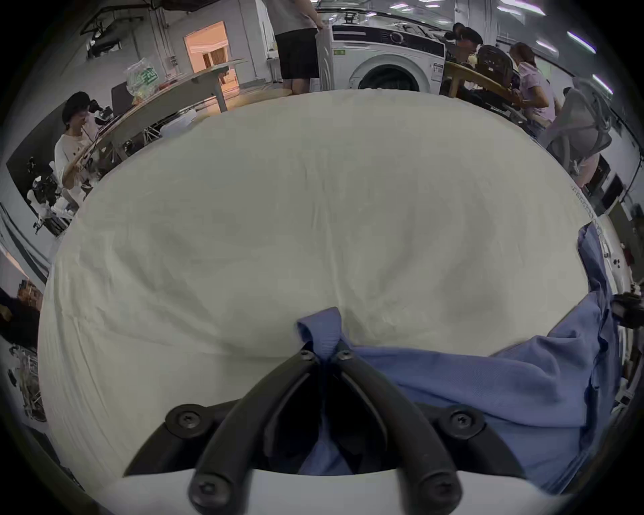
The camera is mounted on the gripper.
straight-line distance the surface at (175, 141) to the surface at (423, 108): 65.6 cm
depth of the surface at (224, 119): 37.7 cm
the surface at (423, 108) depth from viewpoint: 33.8 cm
